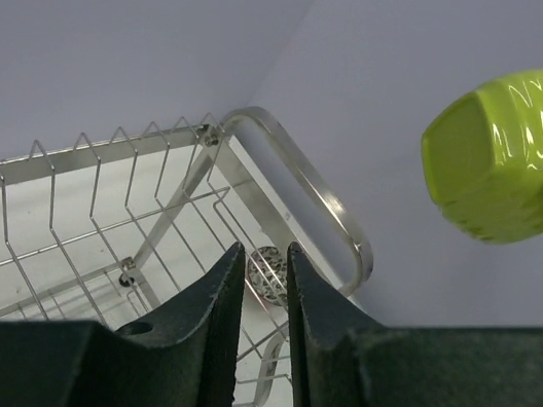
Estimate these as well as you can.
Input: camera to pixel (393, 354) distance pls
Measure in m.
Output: about 0.036 m
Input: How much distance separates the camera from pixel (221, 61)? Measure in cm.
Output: about 76.3 cm
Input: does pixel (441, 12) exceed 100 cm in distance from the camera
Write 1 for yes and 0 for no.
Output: 0
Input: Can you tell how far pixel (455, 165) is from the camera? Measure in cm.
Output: about 24.4 cm
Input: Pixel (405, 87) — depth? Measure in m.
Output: about 0.728 m
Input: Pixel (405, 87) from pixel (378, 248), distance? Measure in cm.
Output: about 33.3 cm
